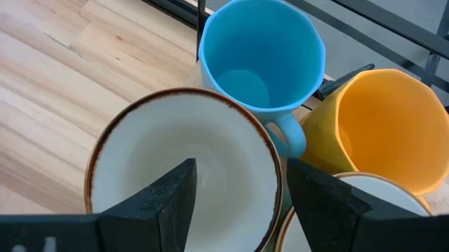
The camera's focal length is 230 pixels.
If the robot collected items in top-down order as shown in the photo, which of the light blue mug at (262, 52) or the orange-yellow mug at (376, 128) would be collected later? Answer: the orange-yellow mug
Would a person facing the camera see the light blue mug at (262, 52) to the left of the orange-yellow mug at (376, 128)? Answer: no
A vertical line starts at the photo's centre and slides sideways. To cross the orange-yellow mug at (376, 128) before reaching a side edge, which way should it slide, left or right? Answer: right
